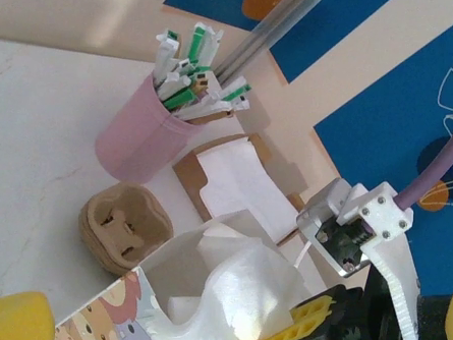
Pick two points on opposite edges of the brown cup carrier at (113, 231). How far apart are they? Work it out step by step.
Actual span ≈ 10.6 cm
Edge pixels: (90, 250), (155, 198)
Apparent span = √((155 - 90)² + (250 - 198)²) = 83 px
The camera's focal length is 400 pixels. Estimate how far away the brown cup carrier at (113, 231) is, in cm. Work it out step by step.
Depth = focal length · actual span / apparent span = 400 · 10.6 / 83 = 51.1 cm
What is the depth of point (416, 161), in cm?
71.7
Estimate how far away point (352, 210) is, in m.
0.184
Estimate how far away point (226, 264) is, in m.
0.237
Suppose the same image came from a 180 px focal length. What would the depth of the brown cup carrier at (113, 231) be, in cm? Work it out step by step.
Depth = focal length · actual span / apparent span = 180 · 10.6 / 83 = 23.0 cm
